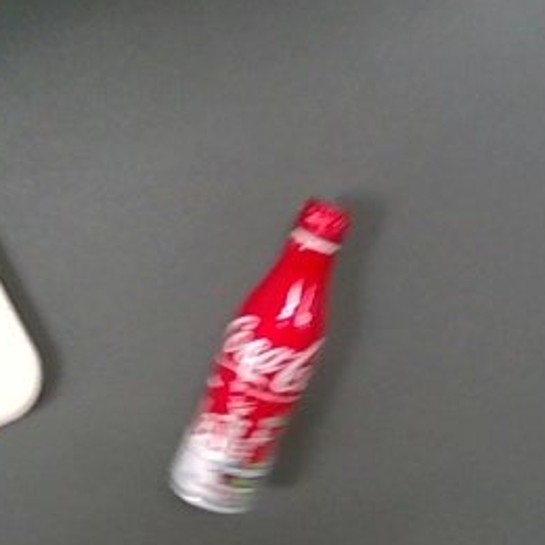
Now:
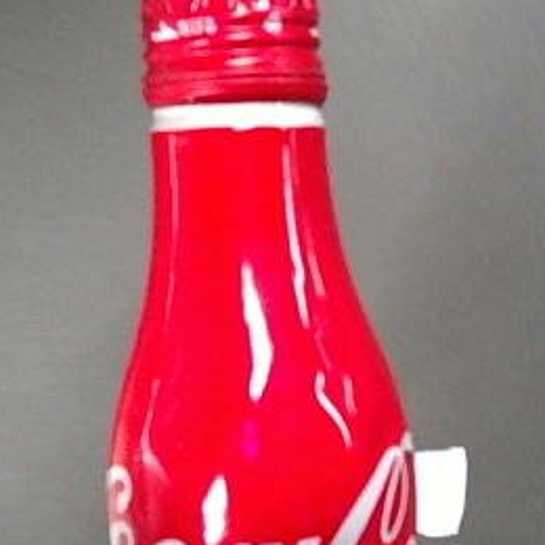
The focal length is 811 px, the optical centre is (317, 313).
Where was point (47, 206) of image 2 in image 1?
[120, 139]
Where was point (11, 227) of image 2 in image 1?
[99, 144]
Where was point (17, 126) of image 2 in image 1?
[117, 92]
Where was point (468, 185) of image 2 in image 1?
[343, 196]
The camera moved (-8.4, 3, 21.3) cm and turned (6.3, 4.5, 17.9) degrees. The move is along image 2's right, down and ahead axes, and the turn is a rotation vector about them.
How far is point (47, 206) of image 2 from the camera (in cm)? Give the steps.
In image 1: (120, 139)
Lens distortion: small
With the camera's turn undone = (120, 139) rotated by (-6.3, -4.5, -17.9) degrees = (24, 305)
Shift in y = 305 - 206 = 99 px
Pixels from centre = 305 - 313 = -8 px
Depth = (focal length * move down - pixels from centre * move ahead) / shift = (811 * 3 - (-8) * 21.3) / 99 = (2433 - (-170.4)) / 99 = 2603.4 / 99 = 26.3 cm
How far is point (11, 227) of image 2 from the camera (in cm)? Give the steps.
In image 1: (99, 144)
Lens distortion: small
With the camera's turn undone = (99, 144) rotated by (-6.3, -4.5, -17.9) degrees = (5, 316)
Shift in y = 316 - 227 = 89 px
Pixels from centre = 316 - 313 = 3 px
Depth = (focal length * move down - pixels from centre * move ahead) / shift = (811 * 3 - 3 * 21.3) / 89 = (2433 - 63.9) / 89 = 2369.1 / 89 = 26.6 cm
